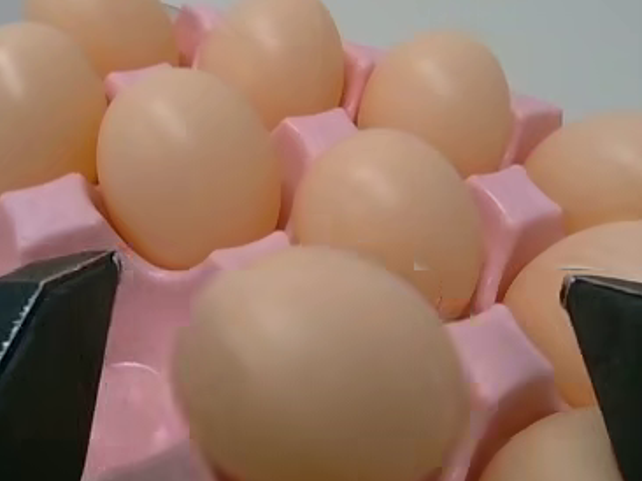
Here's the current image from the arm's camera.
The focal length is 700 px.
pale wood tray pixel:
not in frame
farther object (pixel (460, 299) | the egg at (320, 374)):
pixel (460, 299)
